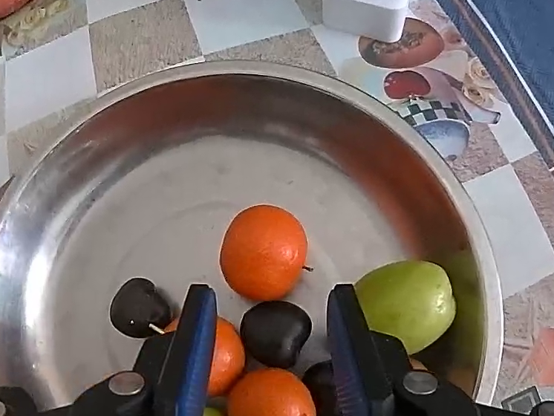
[request] quick one: does the green fruit at pixel [408, 299] move right or left to get to the steel bowl at pixel [139, 192]?
[reply] left
[request] Down or up in the picture: which way must the steel bowl at pixel [139, 192] go to end up at the green fruit at pixel [408, 299]?
[reply] down
[request] Which horizontal direction in the frame leads the orange at pixel [263, 252] to the green fruit at pixel [408, 299]?
[reply] right
[request] Is the orange at pixel [263, 252] narrow enough relative to a 7 cm gripper opening? (yes/no)
[reply] Yes.
